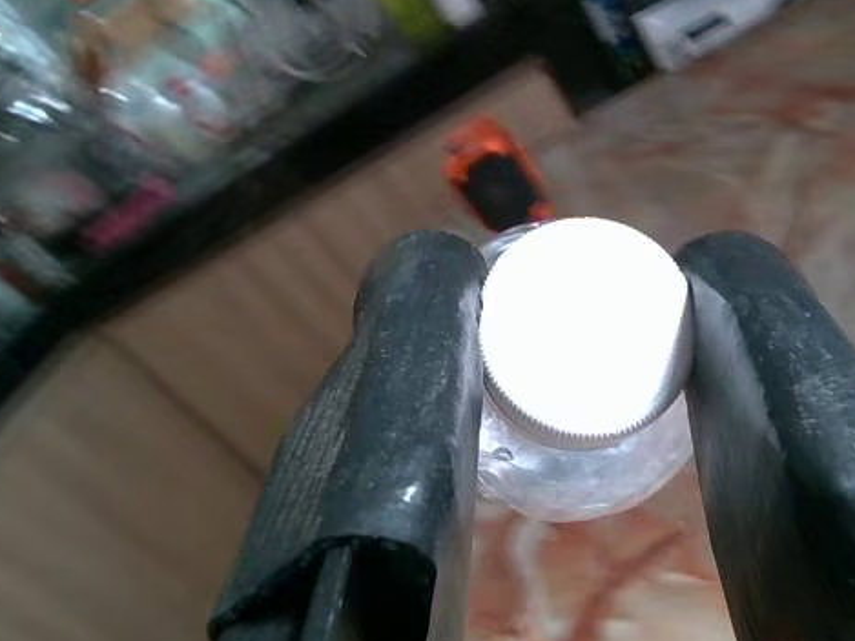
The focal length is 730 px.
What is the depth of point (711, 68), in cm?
72.7
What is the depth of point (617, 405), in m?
0.087
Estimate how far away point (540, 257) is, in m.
0.094
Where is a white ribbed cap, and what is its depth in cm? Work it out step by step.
Location: (586, 334)
Opposite edges: (585, 219), (585, 445)
Apparent size = 445 - 219 = 226 px
Actual size ≈ 2.9 cm
Depth = focal length · actual size / apparent size = 730 · 2.9 / 226 = 9.4 cm
